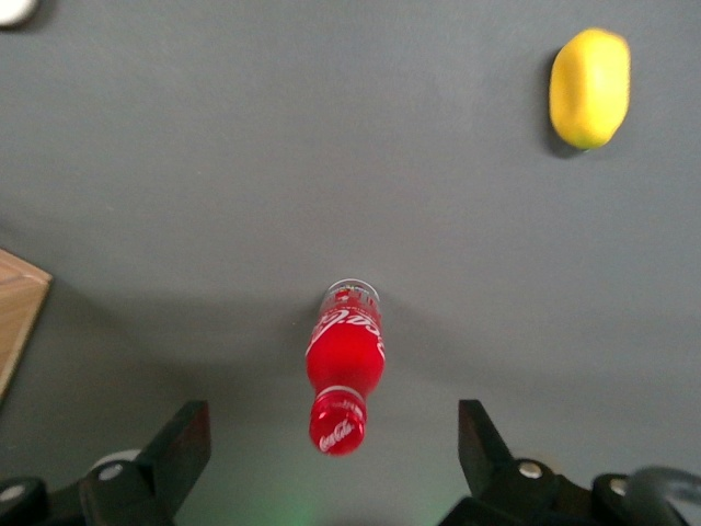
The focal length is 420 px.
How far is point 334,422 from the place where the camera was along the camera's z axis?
0.180 meters

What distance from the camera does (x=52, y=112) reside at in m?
0.335

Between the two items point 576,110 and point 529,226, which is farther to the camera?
point 529,226

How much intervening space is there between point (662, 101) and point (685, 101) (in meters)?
0.018

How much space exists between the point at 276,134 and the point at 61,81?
17.3 centimetres

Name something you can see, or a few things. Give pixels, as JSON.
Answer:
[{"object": "bottle", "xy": [345, 377]}]

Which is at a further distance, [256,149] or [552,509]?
[256,149]

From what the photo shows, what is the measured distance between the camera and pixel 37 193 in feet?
1.149

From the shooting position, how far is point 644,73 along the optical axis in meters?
0.328

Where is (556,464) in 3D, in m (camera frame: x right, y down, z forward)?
(0.201, 0.200, 0.416)

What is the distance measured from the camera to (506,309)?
378 mm

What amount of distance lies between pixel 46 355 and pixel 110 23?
11.58 inches

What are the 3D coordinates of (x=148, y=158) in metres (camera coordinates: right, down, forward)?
(-0.170, -0.087, 0.344)

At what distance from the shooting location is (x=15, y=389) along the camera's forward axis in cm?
39.5

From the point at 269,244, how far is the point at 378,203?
0.099 metres

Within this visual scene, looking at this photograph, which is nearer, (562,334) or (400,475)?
(562,334)

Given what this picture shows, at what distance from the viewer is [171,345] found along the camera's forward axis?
385 mm

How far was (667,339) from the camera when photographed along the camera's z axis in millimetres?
384
